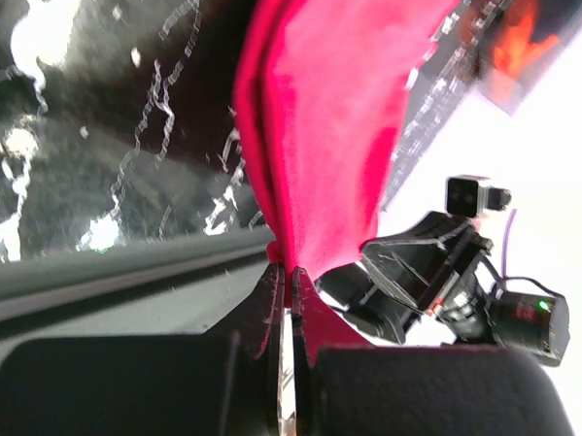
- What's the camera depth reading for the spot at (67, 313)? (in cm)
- Approx. 17.5 centimeters.
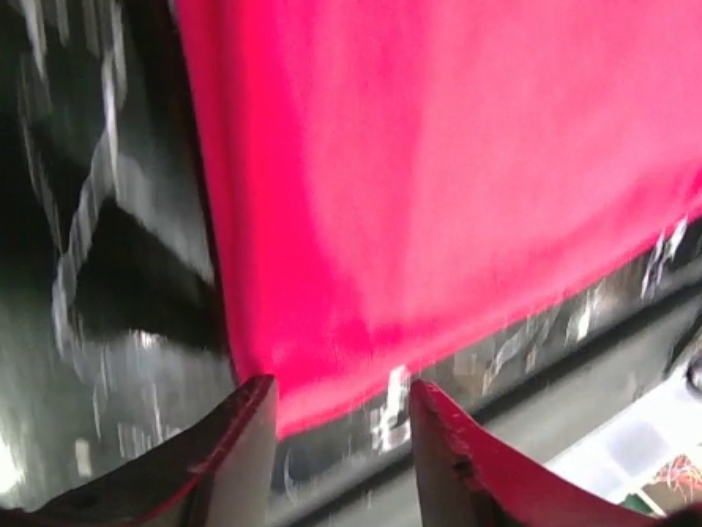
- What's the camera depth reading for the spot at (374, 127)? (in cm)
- Approx. 11.6 centimeters.
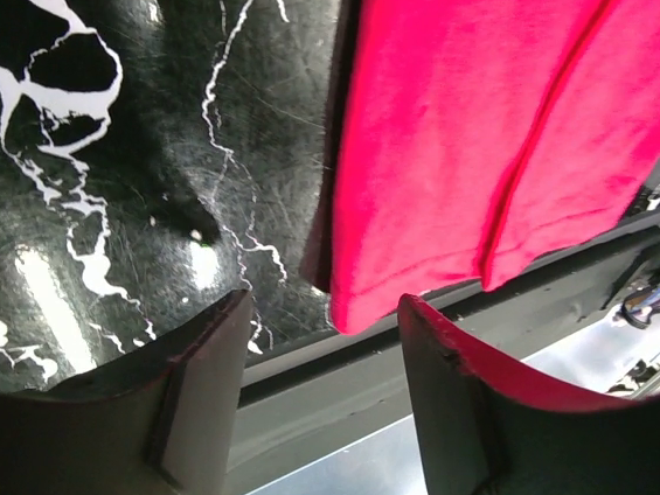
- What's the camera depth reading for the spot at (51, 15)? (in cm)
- Approx. 8.9 centimeters.
